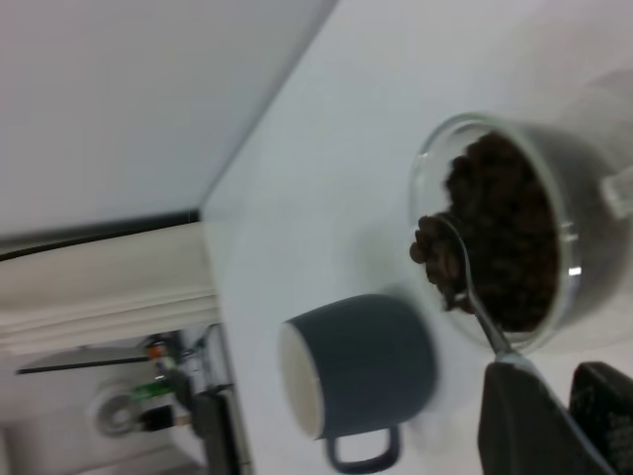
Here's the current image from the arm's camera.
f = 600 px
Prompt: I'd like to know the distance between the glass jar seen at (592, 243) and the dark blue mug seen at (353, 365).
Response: 21.3 cm

